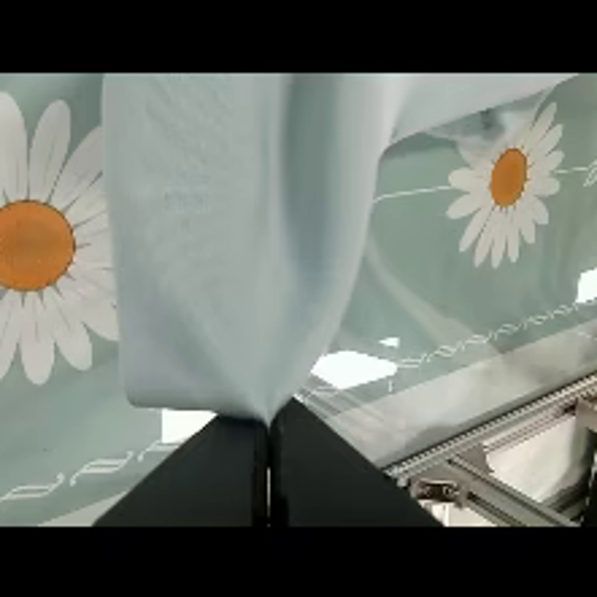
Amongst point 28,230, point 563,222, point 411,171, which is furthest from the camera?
point 563,222

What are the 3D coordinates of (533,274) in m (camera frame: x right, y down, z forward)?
(0.172, -0.018, 0.483)

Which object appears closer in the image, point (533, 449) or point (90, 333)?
point (90, 333)

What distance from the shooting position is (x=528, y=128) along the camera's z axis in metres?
0.44

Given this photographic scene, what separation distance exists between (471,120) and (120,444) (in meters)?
0.27

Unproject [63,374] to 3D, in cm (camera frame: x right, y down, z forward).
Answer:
(-10.4, 3.4, 28.4)

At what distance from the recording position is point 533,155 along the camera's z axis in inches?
17.57

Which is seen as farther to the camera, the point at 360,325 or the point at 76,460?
the point at 360,325

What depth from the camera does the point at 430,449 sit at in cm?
45.9

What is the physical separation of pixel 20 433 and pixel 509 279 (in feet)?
1.11

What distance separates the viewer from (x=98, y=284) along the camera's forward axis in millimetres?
284

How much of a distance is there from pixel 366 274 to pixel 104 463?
178 millimetres

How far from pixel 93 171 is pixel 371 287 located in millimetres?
180

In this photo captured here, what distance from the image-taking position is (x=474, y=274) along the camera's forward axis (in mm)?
441

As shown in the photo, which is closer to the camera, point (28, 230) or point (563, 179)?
point (28, 230)

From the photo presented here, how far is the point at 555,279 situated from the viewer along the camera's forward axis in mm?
502

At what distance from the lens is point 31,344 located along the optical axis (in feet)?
0.89

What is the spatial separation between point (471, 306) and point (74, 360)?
27.3cm

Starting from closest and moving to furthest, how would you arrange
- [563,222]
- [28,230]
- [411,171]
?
[28,230], [411,171], [563,222]

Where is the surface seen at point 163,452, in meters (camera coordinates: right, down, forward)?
(-0.069, 0.078, 0.326)

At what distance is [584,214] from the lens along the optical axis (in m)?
0.50

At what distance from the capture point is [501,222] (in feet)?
1.46

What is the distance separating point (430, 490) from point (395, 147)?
0.745ft
